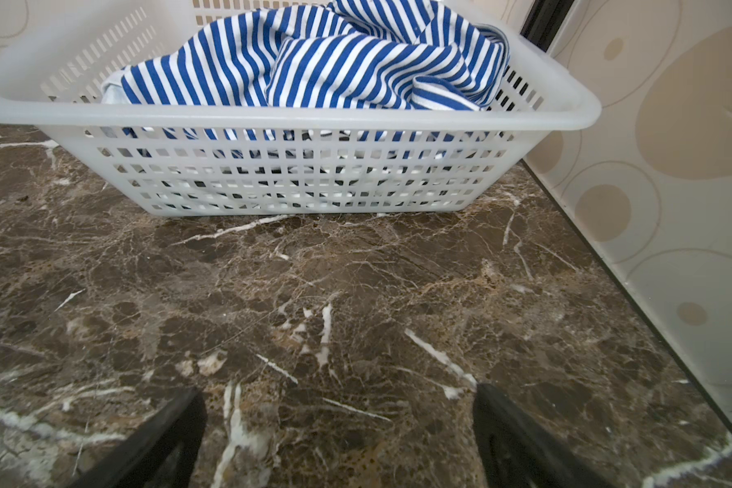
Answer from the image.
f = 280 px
**Question:** How much more must the gripper move forward for its fingers to be level with the white basket at pixel column 340, row 169? Measure in centimetres. Roughly is fine. Leave out the unit.
**Answer:** 12

**Question:** How much more must the gripper move forward for its fingers to be level with the cloth at pixel column 351, row 53? Measure in centimetres. Roughly is fine. Leave out the unit.
**Answer:** 14

**Question:** Is the closest approach of the TCP's axis to the white basket at pixel column 340, row 169 within 3 cm? Yes or no?
**Answer:** No

**Question:** Would the jaws have to travel up or down in the wrist-cam image to be aimed directly at the cloth at pixel column 351, row 53?
**Answer:** up

